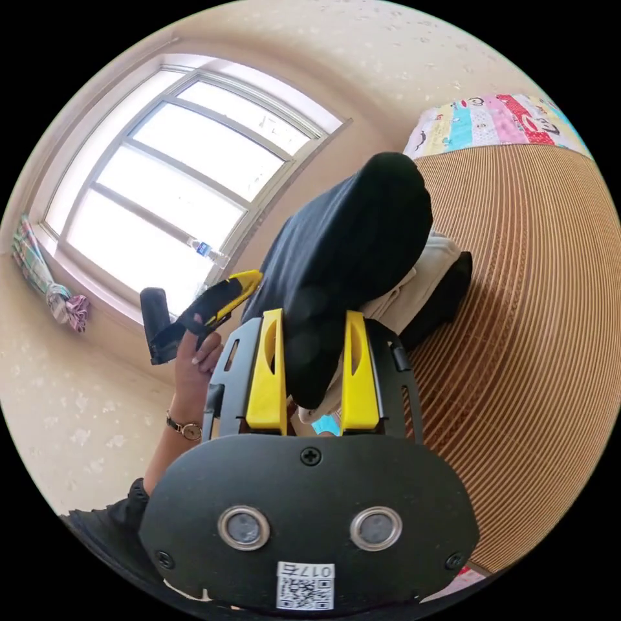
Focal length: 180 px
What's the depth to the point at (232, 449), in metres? 0.044
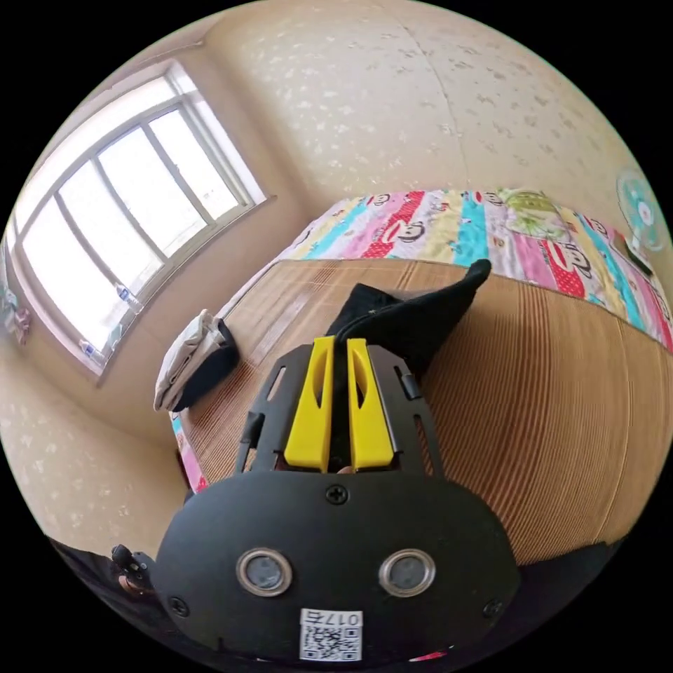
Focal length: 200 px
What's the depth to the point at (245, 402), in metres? 0.485
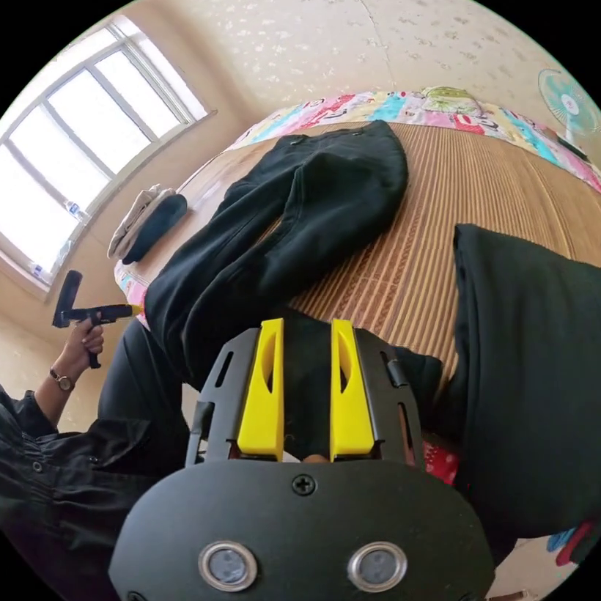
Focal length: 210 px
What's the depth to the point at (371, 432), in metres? 0.057
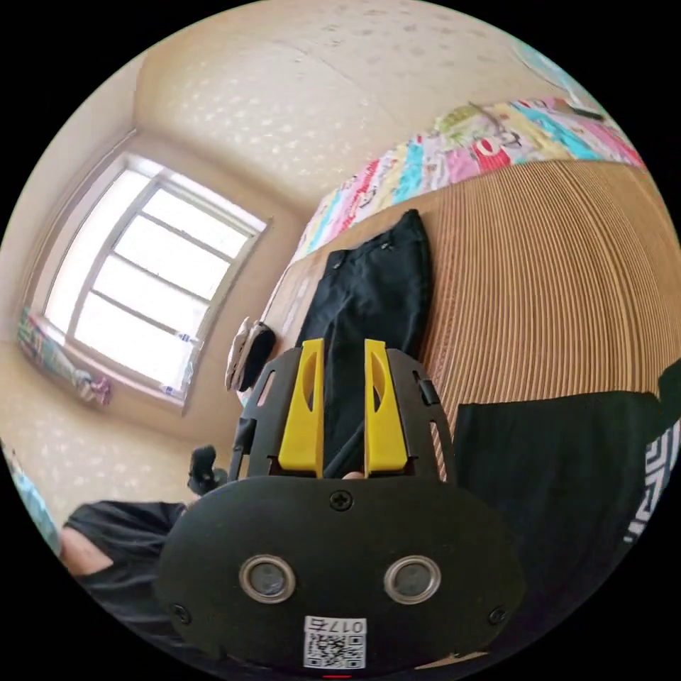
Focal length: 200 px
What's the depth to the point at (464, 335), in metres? 0.287
